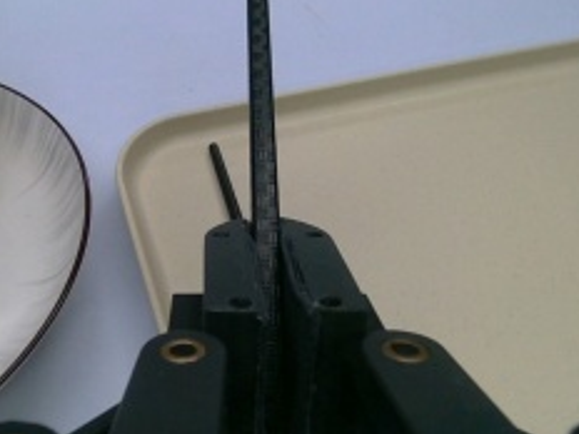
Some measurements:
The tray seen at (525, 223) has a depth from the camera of 24 centimetres.
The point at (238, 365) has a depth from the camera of 7 centimetres.
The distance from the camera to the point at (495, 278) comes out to 22 centimetres.
